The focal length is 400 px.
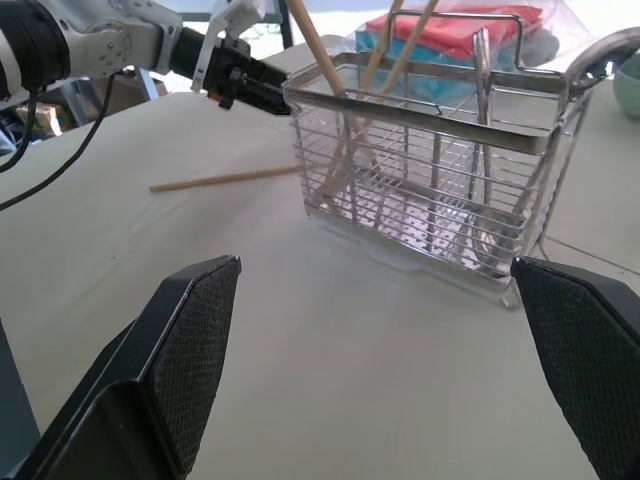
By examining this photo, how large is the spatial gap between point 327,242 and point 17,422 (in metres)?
0.273

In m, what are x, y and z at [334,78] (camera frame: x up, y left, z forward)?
(0.112, -0.013, 0.273)

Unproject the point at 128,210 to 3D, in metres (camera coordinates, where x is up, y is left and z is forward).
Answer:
(0.034, 0.220, 0.460)

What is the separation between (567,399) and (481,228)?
0.223m

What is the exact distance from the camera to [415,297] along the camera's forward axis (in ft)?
1.016

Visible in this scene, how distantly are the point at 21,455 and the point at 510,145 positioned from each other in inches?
14.22

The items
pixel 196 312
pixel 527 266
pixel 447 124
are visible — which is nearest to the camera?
pixel 196 312

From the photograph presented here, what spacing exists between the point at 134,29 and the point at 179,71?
0.057 meters

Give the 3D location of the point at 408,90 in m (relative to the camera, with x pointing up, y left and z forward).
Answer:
(0.123, -0.077, 0.324)

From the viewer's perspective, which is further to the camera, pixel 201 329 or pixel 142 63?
pixel 142 63

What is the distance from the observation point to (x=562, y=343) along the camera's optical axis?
0.079 metres

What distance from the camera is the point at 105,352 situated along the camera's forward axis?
0.060 m

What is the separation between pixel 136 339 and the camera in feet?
0.202

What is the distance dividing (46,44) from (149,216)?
194 mm

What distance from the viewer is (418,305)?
303mm

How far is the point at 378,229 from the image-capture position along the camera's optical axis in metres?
0.363

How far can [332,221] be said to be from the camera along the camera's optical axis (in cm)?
38.9

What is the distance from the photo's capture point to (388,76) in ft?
1.025

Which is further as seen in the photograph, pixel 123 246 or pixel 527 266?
pixel 123 246

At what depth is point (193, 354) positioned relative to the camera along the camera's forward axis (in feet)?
0.235

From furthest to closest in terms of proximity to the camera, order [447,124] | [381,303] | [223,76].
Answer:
[223,76]
[381,303]
[447,124]

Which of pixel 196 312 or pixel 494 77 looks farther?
pixel 494 77

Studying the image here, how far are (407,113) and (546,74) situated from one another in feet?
0.322
